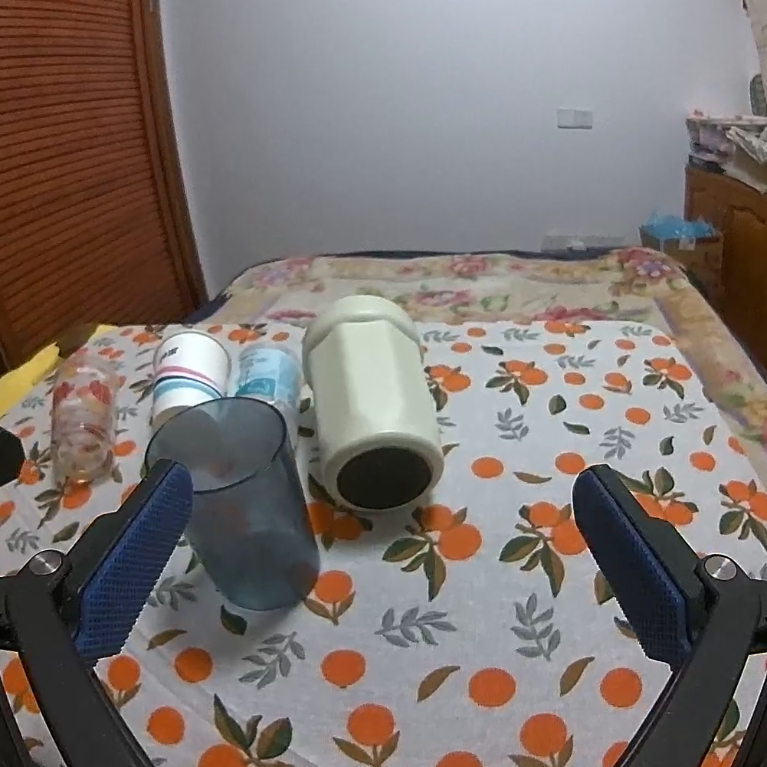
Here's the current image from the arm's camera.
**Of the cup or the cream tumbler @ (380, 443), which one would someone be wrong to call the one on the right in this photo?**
the cup

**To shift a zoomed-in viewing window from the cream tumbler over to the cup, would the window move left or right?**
left

